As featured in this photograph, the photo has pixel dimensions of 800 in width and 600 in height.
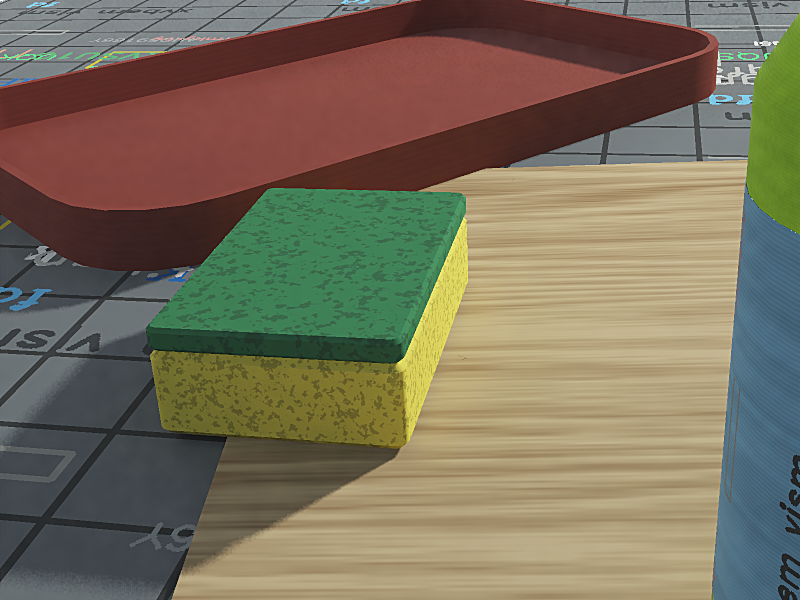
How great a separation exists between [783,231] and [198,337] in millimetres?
146

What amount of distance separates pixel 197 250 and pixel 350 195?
0.063 m

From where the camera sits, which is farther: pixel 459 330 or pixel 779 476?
pixel 459 330

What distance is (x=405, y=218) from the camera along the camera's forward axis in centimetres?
31.1

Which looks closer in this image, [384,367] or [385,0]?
[384,367]

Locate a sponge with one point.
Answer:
(315, 319)

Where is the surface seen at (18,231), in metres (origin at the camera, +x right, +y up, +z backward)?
(-0.133, 0.024, -0.401)

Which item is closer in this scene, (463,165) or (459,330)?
(459,330)

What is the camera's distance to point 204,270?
28.6 centimetres

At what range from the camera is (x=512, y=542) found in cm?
22.8

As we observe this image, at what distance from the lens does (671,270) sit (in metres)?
0.340

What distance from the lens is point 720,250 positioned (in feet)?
1.152

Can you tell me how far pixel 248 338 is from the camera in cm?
25.4

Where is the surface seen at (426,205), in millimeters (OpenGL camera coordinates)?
(7, 26, -319)

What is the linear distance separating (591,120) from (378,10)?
0.195m

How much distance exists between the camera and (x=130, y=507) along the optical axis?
0.248 meters

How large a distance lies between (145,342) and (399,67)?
288 mm

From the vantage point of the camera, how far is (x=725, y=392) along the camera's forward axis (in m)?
0.276
